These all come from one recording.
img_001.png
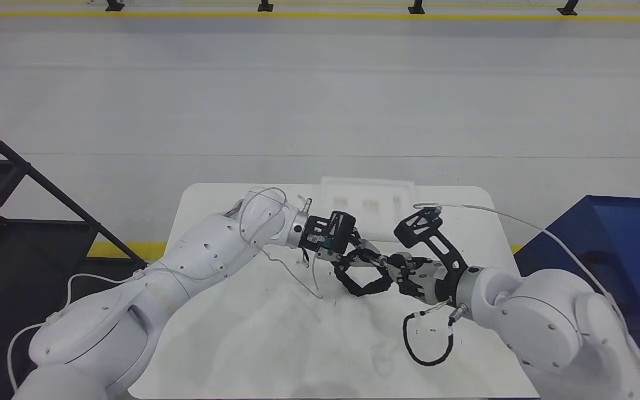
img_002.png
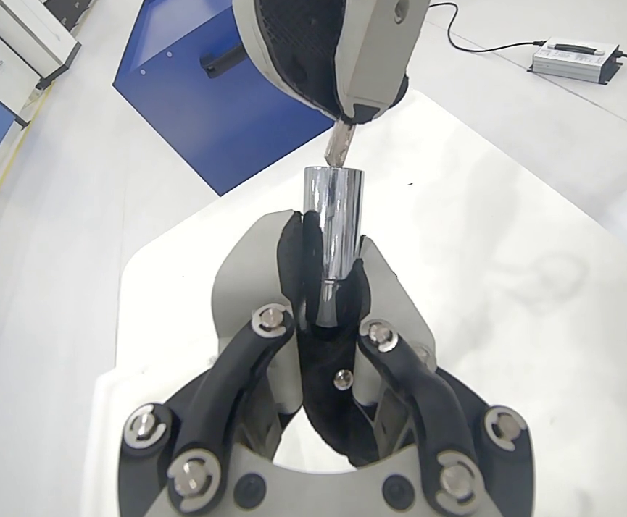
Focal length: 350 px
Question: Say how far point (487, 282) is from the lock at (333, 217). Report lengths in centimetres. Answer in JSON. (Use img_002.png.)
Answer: {"result_cm": 28.2}

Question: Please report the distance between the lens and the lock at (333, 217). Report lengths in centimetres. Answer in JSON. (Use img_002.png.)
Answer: {"result_cm": 11.3}

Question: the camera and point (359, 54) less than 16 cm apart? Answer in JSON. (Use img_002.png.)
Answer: {"result": true}

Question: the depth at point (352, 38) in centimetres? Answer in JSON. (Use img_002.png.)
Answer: {"result_cm": 9.0}

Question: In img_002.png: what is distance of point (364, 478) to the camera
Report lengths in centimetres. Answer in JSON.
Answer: {"result_cm": 6.4}

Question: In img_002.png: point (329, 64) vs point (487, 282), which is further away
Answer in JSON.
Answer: {"result": "point (487, 282)"}

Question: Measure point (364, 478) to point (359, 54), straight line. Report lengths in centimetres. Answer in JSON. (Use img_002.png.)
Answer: {"result_cm": 9.9}

